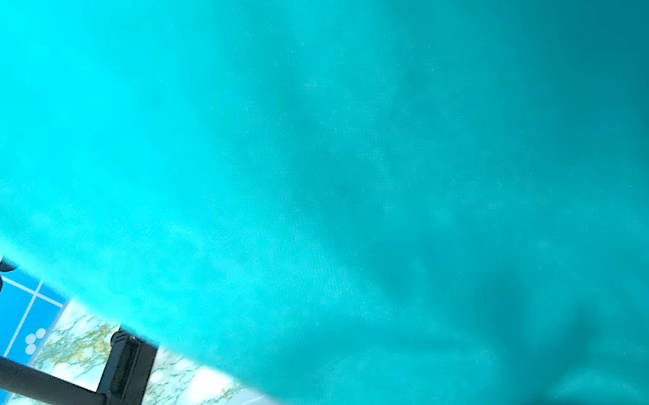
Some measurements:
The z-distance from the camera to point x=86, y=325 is 69.4 centimeters.
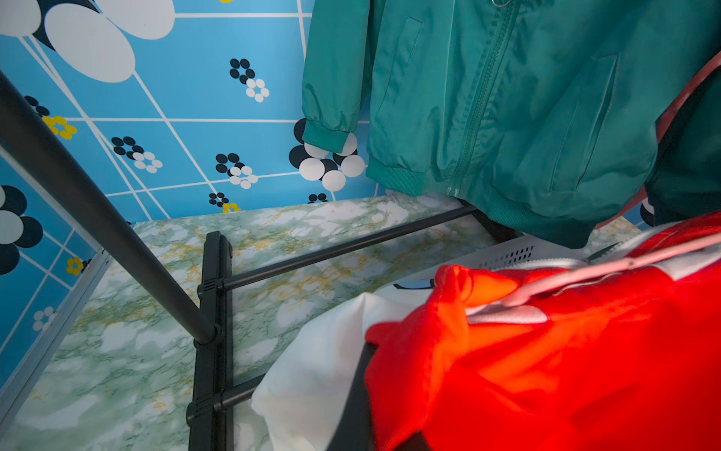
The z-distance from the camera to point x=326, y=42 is 30.2 centimeters.
